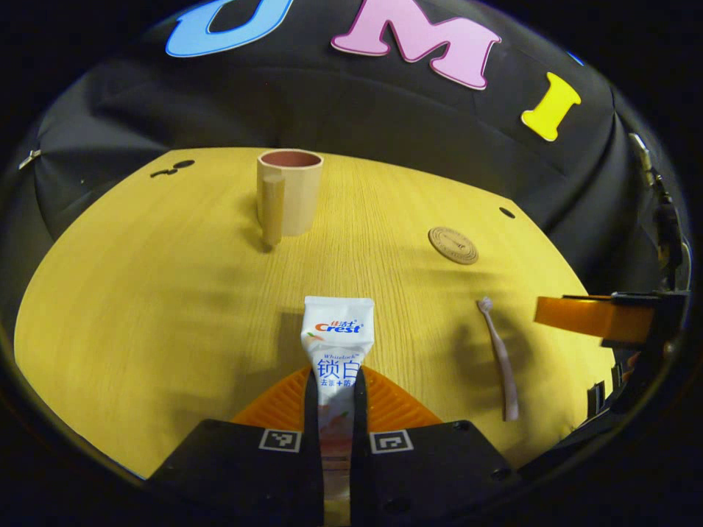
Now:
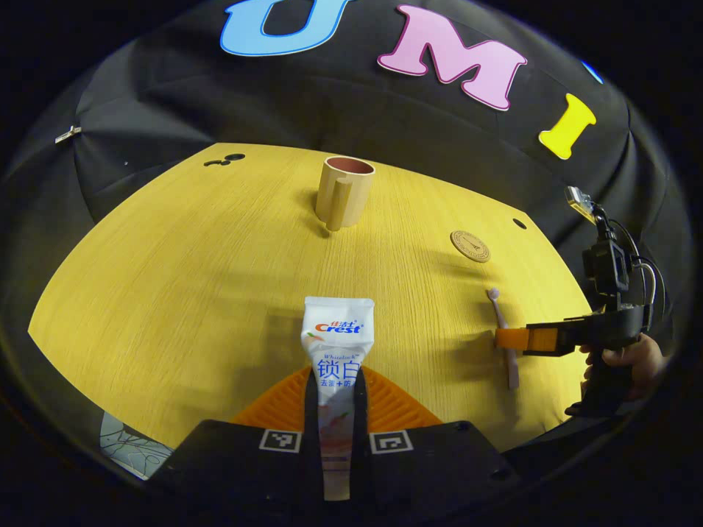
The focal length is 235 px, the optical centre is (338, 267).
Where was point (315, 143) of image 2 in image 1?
[272, 141]
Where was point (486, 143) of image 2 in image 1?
[462, 126]
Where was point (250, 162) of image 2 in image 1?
[199, 168]
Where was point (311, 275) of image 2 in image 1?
[247, 302]
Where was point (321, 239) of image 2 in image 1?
[263, 253]
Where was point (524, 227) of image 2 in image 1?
[512, 216]
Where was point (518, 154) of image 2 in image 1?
[500, 136]
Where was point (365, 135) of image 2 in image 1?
[325, 126]
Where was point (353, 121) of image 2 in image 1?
[310, 111]
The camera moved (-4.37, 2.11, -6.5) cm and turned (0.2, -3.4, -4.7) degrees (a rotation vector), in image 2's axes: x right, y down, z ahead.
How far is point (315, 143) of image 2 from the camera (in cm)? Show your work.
In image 1: (272, 141)
Lens distortion: too large to triangulate
Estimated depth ≈ 57.4 cm
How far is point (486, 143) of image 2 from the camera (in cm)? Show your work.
In image 1: (462, 126)
Lens distortion: too large to triangulate
Estimated depth ≈ 46.4 cm
